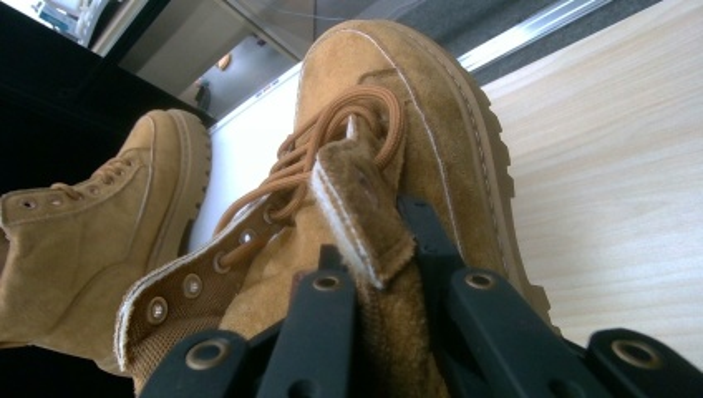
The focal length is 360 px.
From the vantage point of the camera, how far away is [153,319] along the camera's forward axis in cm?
12.0

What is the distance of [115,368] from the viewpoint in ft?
0.981

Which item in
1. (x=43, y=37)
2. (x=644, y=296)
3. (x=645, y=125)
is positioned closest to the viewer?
(x=644, y=296)

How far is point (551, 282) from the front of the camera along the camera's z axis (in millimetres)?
299

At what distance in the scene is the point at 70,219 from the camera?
27.3 centimetres

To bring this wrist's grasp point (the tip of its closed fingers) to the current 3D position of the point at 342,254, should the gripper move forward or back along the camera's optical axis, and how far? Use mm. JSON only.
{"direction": "back", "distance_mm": 28}

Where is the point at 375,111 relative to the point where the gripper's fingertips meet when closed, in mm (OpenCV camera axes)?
(1, -43, 36)

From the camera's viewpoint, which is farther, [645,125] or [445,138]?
[645,125]

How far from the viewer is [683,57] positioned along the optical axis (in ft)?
0.933

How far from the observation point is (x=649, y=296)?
0.256 m

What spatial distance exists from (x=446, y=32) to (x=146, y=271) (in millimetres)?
1299

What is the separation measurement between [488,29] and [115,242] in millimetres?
1257

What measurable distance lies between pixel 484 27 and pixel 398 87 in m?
1.247

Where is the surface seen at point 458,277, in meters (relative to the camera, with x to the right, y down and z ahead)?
(0.022, 0.016, 0.073)

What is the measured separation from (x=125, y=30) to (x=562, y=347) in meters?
1.367

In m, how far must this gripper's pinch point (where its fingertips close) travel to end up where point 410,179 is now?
0.026

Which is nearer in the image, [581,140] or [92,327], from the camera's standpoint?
[92,327]

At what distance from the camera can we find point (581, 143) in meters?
0.314

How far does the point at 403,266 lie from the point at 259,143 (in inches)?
11.37

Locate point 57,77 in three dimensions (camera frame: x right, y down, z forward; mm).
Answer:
(-1023, -425, 1247)

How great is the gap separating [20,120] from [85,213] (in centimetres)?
132.9

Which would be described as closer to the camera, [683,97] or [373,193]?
[373,193]

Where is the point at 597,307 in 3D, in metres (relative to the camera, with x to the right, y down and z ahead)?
(0.189, 0.083, 0.274)

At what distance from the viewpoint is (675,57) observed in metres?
0.288

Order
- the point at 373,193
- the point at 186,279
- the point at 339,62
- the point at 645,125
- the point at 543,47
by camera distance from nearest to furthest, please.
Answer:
the point at 373,193 < the point at 186,279 < the point at 339,62 < the point at 645,125 < the point at 543,47

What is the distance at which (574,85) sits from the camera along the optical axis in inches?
13.11

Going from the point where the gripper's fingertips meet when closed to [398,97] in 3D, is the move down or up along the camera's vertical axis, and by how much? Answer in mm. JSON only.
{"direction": "up", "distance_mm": 49}
